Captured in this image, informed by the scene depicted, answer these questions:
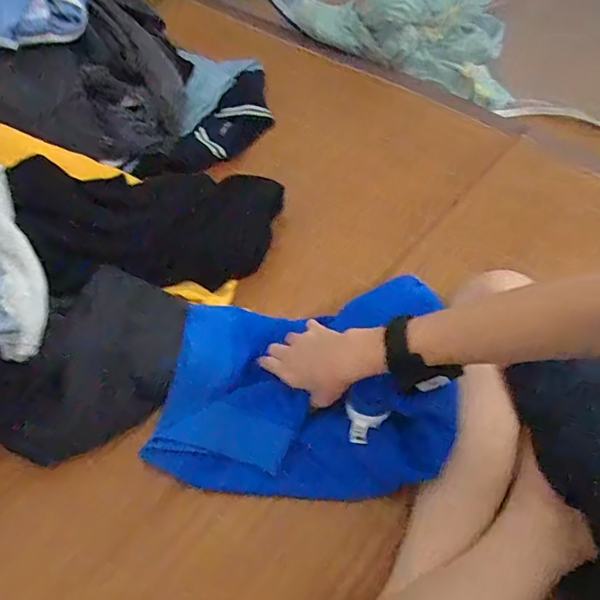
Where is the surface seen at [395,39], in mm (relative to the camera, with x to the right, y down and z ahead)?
(184, -504, 918)

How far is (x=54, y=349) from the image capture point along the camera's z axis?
0.593 meters

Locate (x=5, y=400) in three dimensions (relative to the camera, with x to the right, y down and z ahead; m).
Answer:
(-0.350, 0.120, 0.565)

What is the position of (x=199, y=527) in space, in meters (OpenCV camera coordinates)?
(-0.115, 0.261, 0.544)

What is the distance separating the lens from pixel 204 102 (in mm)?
903

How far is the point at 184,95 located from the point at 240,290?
41.4 centimetres

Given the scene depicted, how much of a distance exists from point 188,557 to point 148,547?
46 mm

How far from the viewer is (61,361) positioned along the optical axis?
1.952 feet

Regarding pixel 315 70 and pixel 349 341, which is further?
pixel 315 70

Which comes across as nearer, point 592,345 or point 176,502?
point 592,345

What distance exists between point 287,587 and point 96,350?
0.367 metres

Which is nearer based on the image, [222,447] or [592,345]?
[592,345]

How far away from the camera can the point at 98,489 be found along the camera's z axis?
566 mm

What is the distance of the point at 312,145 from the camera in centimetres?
87.4

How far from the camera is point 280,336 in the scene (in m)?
0.631

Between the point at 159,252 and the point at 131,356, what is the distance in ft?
0.510

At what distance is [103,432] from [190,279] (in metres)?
0.241

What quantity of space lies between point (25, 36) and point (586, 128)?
37.82 inches

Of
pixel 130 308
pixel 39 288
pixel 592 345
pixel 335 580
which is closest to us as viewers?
pixel 592 345

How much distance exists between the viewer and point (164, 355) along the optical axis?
65.7cm

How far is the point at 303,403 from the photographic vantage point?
1.889 feet

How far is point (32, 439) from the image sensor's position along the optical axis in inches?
22.53

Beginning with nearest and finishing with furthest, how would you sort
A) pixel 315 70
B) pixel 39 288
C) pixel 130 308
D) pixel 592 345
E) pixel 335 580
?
pixel 592 345 < pixel 335 580 < pixel 39 288 < pixel 130 308 < pixel 315 70
